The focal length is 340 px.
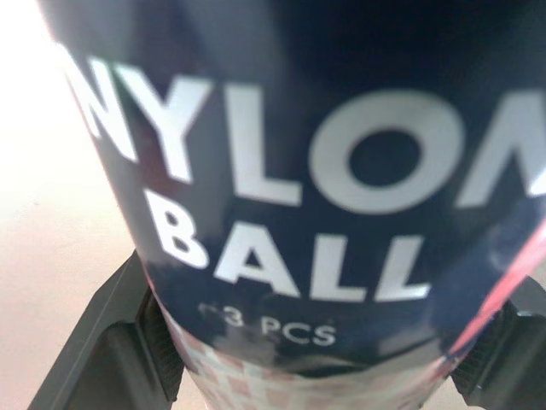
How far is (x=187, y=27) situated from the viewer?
0.112ft

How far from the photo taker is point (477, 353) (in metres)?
0.062

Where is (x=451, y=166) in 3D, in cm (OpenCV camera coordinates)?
(2.0, -0.4, 3.8)

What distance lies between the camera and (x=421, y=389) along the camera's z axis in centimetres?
6.2

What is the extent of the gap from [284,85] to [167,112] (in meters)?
0.015

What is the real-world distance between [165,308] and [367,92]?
47 mm

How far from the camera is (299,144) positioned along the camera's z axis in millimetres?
38

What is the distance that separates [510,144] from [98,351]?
0.066 m

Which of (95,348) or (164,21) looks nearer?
(164,21)

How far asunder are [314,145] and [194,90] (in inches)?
0.58

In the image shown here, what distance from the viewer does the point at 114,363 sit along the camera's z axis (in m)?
0.058

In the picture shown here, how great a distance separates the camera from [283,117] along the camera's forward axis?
0.037 m

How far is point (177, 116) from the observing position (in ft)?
0.132

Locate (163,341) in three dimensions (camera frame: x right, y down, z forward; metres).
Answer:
(-0.021, 0.026, 0.064)

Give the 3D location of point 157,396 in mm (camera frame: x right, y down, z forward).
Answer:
(-23, 38, 65)

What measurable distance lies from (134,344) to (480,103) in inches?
2.50

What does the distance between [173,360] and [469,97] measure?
0.221ft

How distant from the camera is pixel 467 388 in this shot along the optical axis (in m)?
0.065

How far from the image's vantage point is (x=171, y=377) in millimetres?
67
